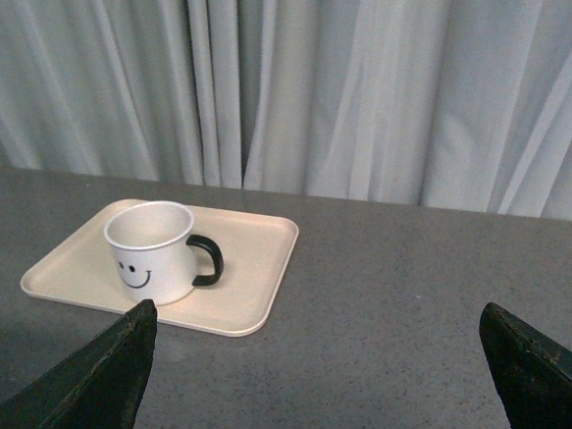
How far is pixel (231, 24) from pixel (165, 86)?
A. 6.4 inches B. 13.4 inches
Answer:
A
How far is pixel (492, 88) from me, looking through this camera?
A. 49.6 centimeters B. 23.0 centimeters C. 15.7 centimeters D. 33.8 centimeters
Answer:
A
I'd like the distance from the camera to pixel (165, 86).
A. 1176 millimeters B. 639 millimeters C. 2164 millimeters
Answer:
B
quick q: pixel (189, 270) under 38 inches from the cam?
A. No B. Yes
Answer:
B
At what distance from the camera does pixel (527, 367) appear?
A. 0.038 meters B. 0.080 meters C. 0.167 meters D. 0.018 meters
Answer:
B
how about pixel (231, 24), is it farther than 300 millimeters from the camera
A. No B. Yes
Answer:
B
